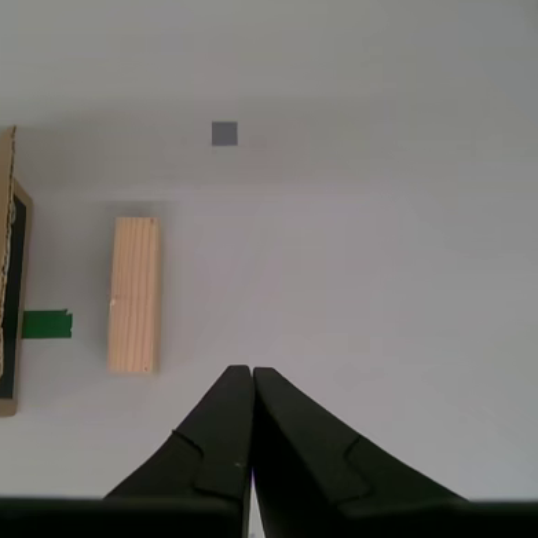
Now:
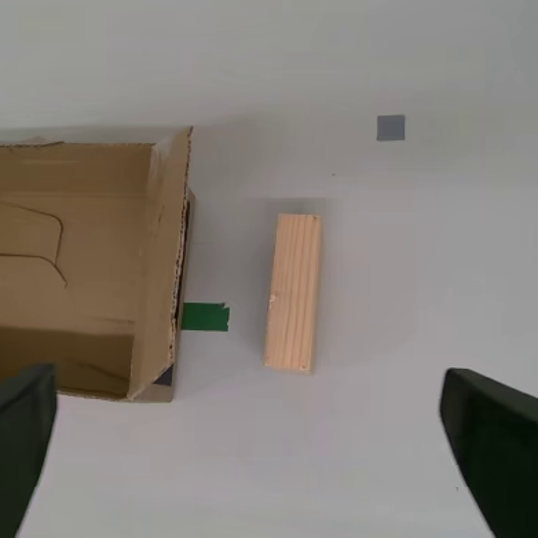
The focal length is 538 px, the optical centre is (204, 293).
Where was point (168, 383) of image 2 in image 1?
[8, 396]
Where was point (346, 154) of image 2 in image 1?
[182, 158]
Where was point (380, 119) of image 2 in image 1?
[214, 124]
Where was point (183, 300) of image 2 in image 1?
[23, 308]
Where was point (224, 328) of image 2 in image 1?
[68, 334]
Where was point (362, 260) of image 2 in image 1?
[201, 261]
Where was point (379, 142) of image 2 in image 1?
[213, 147]
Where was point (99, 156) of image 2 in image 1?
out of view
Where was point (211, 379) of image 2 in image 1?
[55, 387]
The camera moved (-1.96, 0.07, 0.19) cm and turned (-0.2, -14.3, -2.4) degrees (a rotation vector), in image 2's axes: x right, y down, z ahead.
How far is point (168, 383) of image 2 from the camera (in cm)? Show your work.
Same point in image 1: (8, 396)
Lens distortion: small
Without the rotation = (8, 396) rotated by (0.2, 14.3, 2.4) degrees = (146, 383)
Shift in x = 146 − 168 = -22 px
Pixels from centre = 146 − 204 = -58 px
Depth = (focal length × move right − pixels from centre × move ahead) / shift = (538 × (-1.96) − (-58) × 0.19) / (-22) = (-1054.48 − (-11.02)) / (-22) = -1043.46 / (-22) = 47.4 cm
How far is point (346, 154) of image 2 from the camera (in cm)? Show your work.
Same point in image 1: (182, 158)
Lens distortion: small
Without the rotation = (182, 158) rotated by (0.2, 14.3, 2.4) degrees = (324, 155)
Shift in x = 324 − 346 = -22 px
Pixels from centre = 324 − 204 = 120 px
Depth = (focal length × move right − pixels from centre × move ahead) / shift = (538 × (-1.96) − 120 × 0.19) / (-22) = (-1054.48 − 22.8) / (-22) = -1077.28 / (-22) = 49.0 cm
